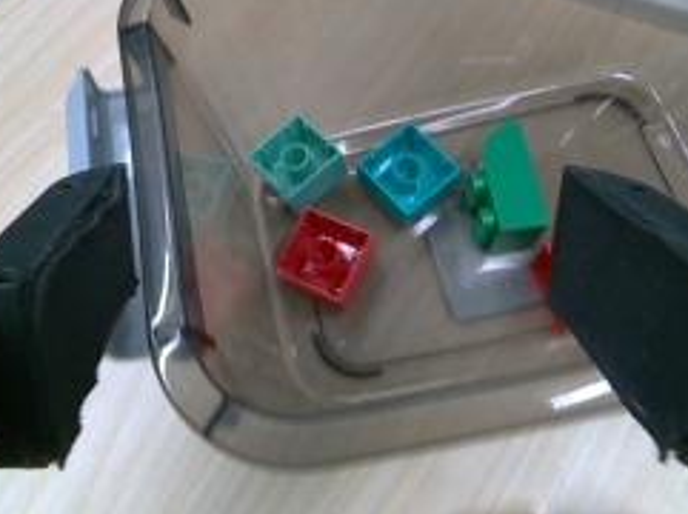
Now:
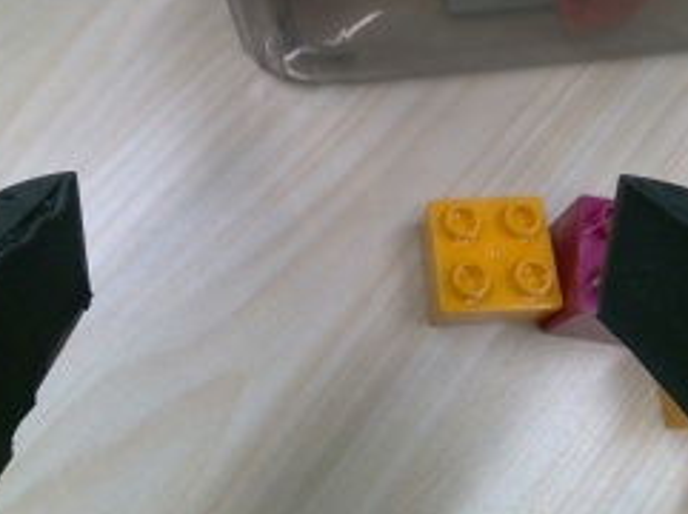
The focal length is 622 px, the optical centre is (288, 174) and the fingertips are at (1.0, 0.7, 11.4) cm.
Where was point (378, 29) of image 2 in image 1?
[395, 344]
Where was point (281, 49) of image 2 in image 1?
[319, 375]
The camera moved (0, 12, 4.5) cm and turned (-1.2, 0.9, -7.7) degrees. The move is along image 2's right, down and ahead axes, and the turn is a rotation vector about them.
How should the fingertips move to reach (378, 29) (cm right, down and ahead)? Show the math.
Same point in image 1: (395, 344)
Lens distortion: small
Without the rotation = (395, 344) rotated by (1.2, -0.9, 7.7) degrees = (362, 342)
Shift in y = 342 − 29 = 313 px
Pixels from centre = 342 − 174 = 168 px
Depth = (focal length × move down − pixels from centre × move ahead) ÷ shift = (622 × 12 − 168 × 4.5) ÷ 313 = (7464 − 756) ÷ 313 = 6708 ÷ 313 = 21.4 cm
Right of the camera = (x − centre x) × depth ÷ focal length = (378 − 288) × 21.4 ÷ 622 = 3.1 cm
Down from the camera = (y − centre y) × depth ÷ focal length = (29 − 174) × 21.4 ÷ 622 = -5.0 cm
Offset = (right, down, depth) − fingertips = (3.1, -5.0, 21.4) − (1.0, 0.7, 11.4) = (2.1, -5.7, 10.0) cm
Would the fingertips close on that exact spot? no
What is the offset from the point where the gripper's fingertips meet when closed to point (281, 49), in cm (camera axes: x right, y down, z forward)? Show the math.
Same point in image 1: (319, 375)
Lens distortion: small
Without the rotation = (319, 375) rotated by (1.2, -0.9, 7.7) degrees = (283, 362)
Shift in y = 362 − 49 = 313 px
Pixels from centre = 362 − 174 = 188 px
Depth = (focal length × move down − pixels from centre × move ahead) ÷ shift = (622 × 12 − 188 × 4.5) ÷ 313 = (7464 − 846) ÷ 313 = 6618 ÷ 313 = 21.1 cm
Right of the camera = (x − centre x) × depth ÷ focal length = (281 − 288) × 21.1 ÷ 622 = -0.2 cm
Down from the camera = (y − centre y) × depth ÷ focal length = (49 − 174) × 21.1 ÷ 622 = -4.2 cm
Offset = (right, down, depth) − fingertips = (-0.2, -4.2, 21.1) − (1.0, 0.7, 11.4) = (-1.2, -4.9, 9.7) cm
Would the fingertips close on that exact spot? no
